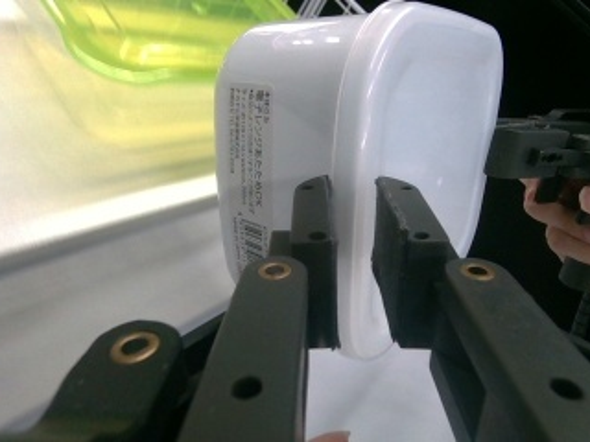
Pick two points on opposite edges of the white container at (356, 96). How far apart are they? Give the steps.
Actual size ≈ 13.2 cm
Edges: (218, 150), (482, 196)
Size in the image = √((482 - 218)² + (196 - 150)²) = 268 px
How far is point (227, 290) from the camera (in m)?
0.386
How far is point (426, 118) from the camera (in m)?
0.170
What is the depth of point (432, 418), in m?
0.440
